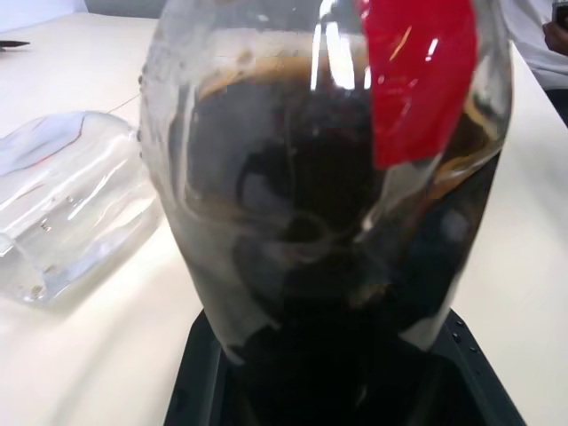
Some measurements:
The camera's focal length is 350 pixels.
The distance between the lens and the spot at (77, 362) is 133 mm.
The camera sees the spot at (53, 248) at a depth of 152 mm.
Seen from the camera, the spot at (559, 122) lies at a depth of 277 mm.
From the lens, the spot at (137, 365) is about 132 mm away.
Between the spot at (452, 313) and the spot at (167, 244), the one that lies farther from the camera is the spot at (167, 244).
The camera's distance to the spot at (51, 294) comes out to 152 mm.
